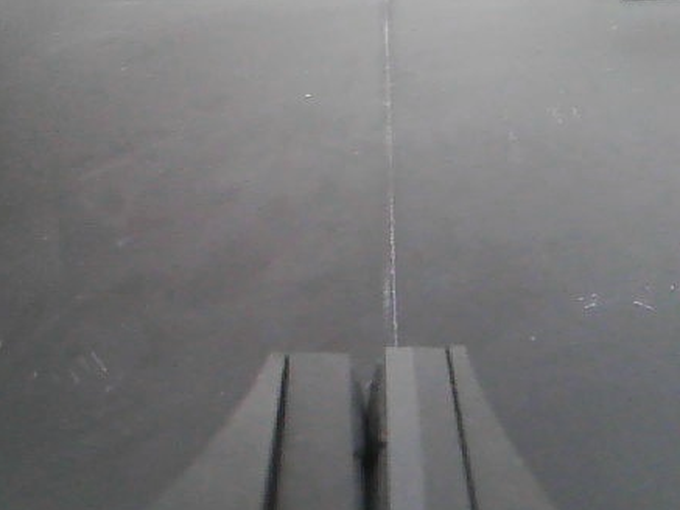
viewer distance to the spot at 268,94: 48.0 cm.
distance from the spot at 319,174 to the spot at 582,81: 18.5 cm.
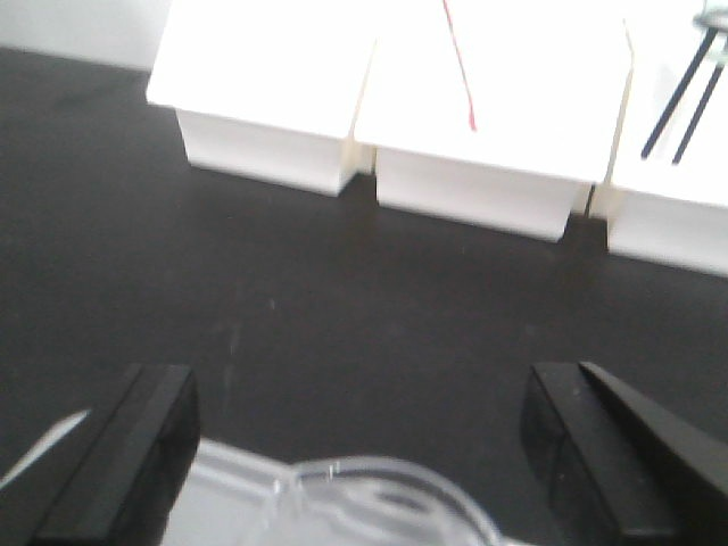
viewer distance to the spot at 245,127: 40.1 cm.
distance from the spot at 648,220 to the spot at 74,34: 65.8 cm.
